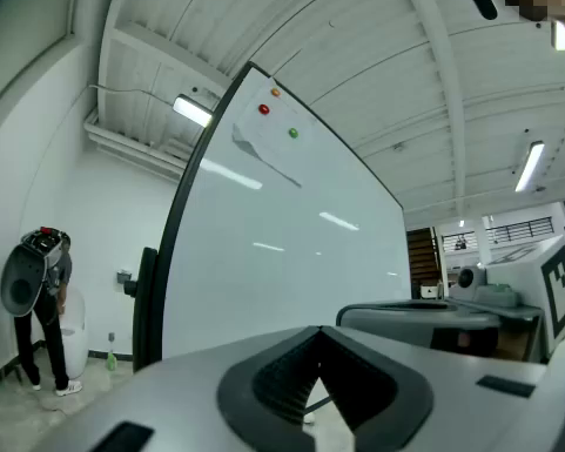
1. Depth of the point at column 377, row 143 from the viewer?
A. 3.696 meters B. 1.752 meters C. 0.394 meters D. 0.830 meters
B
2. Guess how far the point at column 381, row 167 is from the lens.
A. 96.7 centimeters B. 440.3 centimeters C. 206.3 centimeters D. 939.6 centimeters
C
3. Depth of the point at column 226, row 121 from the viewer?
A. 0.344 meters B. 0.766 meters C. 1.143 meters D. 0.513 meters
A
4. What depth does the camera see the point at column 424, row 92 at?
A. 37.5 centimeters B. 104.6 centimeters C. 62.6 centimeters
B
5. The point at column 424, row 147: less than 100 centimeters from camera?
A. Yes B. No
B
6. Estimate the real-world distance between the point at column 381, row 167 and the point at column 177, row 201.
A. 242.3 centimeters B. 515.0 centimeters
A
